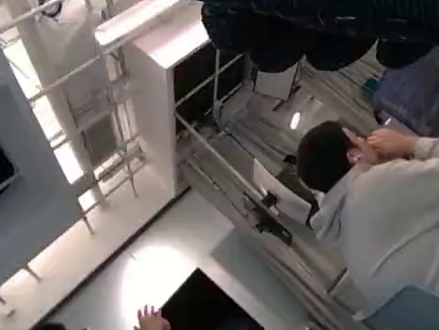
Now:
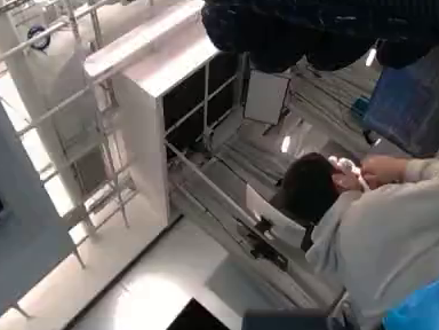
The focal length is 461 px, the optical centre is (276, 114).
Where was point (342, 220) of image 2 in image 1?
[347, 198]
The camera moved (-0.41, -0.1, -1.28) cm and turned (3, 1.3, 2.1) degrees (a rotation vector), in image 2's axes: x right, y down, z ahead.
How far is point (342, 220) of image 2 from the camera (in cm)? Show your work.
In image 1: (347, 198)
Lens distortion: small
Corrected for the turn = (347, 198) rotated by (-3, -1.3, -2.1) degrees = (341, 220)
Disparity in x = 341 - 342 = -1 px, too small to triangulate
Depth ~ 115.6 cm
